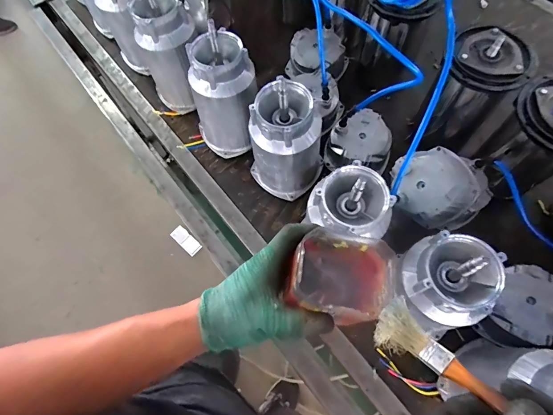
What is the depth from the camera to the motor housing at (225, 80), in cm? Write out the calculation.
Edge pixels: (209, 19), (240, 155)
Actual size across the line of sight: about 27.1 cm
Size in pixels = sqrt((240 - 209)^2 + (155 - 19)^2) = 139 px
Focal length: about 340 px
Distance = focal length * actual size / size in pixels = 340 * 27.1 / 139 = 66.3 cm
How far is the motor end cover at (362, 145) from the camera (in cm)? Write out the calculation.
Edge pixels: (326, 142), (392, 142)
Actual size across the line of sight: about 13.3 cm
Size in pixels = 392 - 326 = 66 px
Distance = focal length * actual size / size in pixels = 340 * 13.3 / 66 = 68.5 cm
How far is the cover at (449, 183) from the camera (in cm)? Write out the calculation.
Edge pixels: (409, 163), (489, 201)
Actual size across the line of sight: about 15.6 cm
Size in pixels = sqrt((489 - 409)^2 + (201 - 163)^2) = 89 px
Distance = focal length * actual size / size in pixels = 340 * 15.6 / 89 = 59.6 cm
